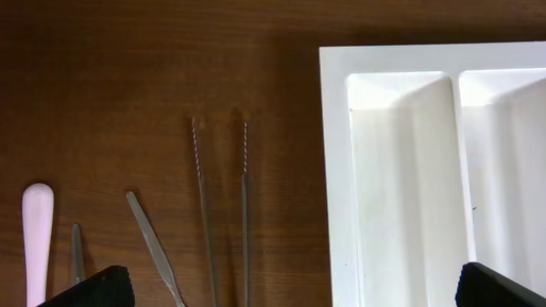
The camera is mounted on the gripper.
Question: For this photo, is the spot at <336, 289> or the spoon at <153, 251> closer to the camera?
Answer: Of the two, the spot at <336, 289> and the spoon at <153, 251>, the one nearest the camera is the spot at <336, 289>.

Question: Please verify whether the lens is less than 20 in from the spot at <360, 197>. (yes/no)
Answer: Yes.

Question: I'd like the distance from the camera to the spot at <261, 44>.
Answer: The distance between the lens and the spot at <261, 44> is 292 mm.

